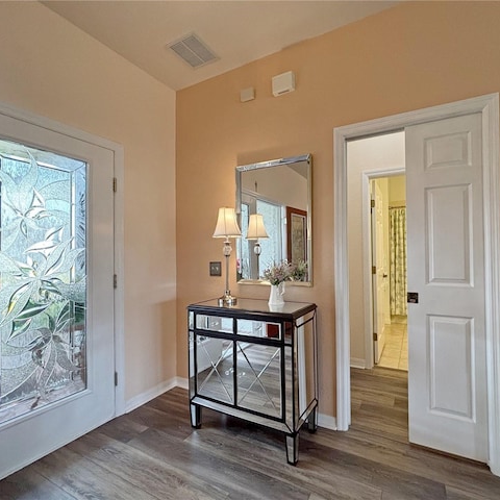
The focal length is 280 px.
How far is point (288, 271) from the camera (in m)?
2.113
